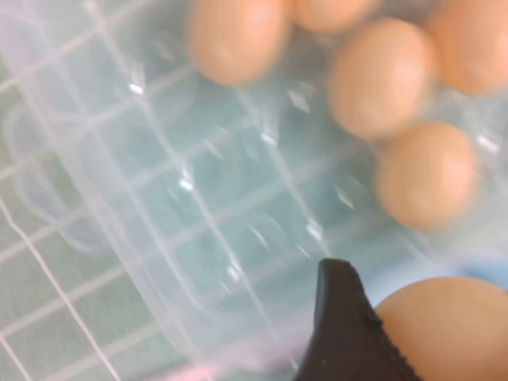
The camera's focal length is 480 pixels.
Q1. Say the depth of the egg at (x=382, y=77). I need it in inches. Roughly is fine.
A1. It's 8 inches away.

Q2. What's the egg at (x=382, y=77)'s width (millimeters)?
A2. 44 millimeters, roughly.

